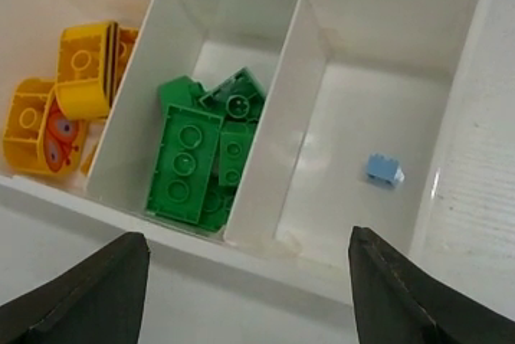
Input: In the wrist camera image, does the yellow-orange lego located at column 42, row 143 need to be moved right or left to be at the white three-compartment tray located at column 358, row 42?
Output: right
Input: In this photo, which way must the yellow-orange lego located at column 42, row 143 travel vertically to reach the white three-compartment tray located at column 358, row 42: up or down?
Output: up
